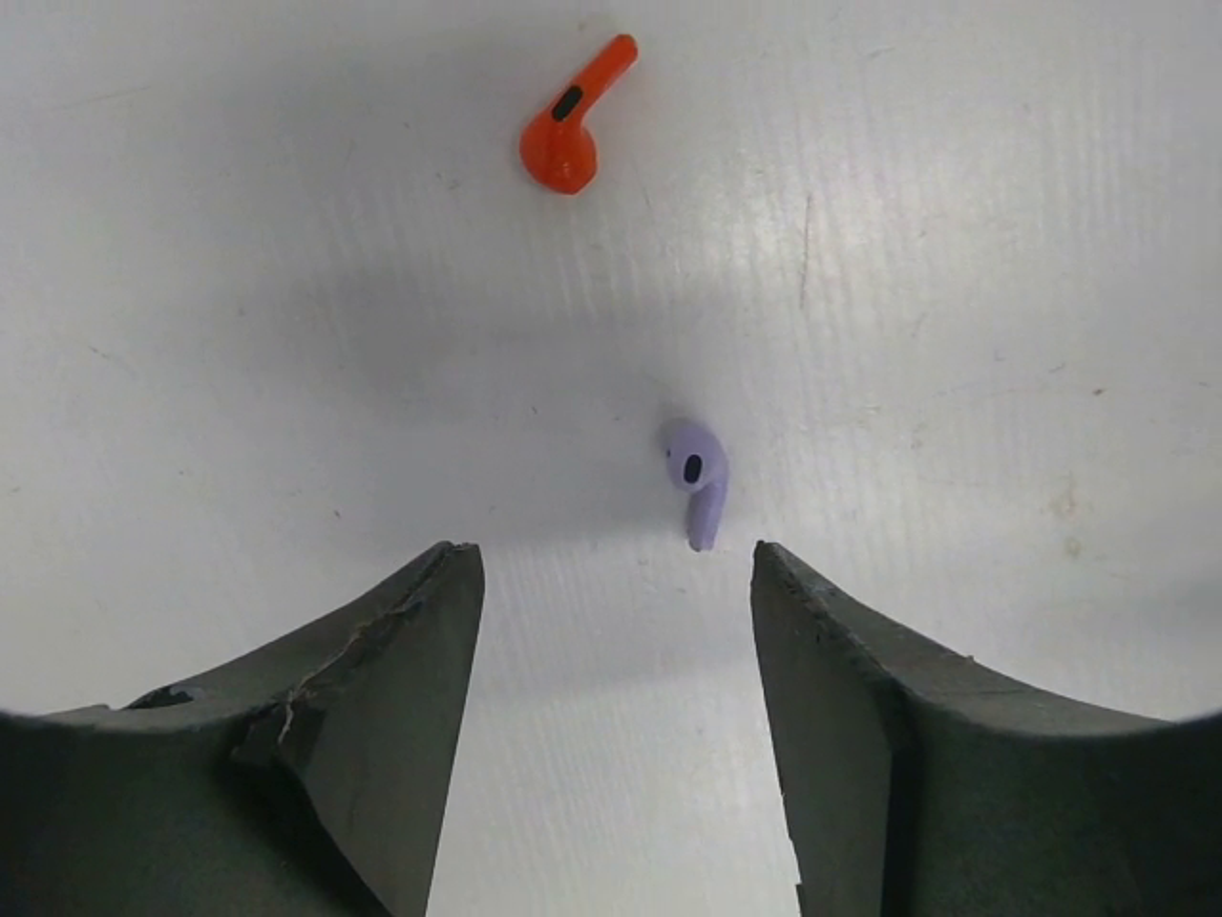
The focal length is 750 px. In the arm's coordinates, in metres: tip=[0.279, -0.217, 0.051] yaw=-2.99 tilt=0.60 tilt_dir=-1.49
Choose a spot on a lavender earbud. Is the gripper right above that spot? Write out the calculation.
Lavender earbud: at (697, 463)
Going straight down, the gripper lands at: (607, 502)
Error right in the image ≈ 0.021 m
Error up in the image ≈ 0.011 m
Image right, in the arm's axes = (cos(yaw), sin(yaw)) = (cos(-2.99), sin(-2.99)) = (-0.989, -0.151)
Image up, in the arm's axes = (-sin(yaw), cos(yaw)) = (0.151, -0.989)
Move = error right · image right + error up · image up = 0.021 · (-0.989, -0.151) + 0.011 · (0.151, -0.989) = (-0.019, -0.014) m
New position = tip + move = (0.279, -0.217) + (-0.019, -0.014) = (0.260, -0.231) m
Length of the move = √((-0.019)² + (-0.014)²) = 0.024 m
Lined up (within 0.02 m)? 0.024 ≥ 0.02, so no
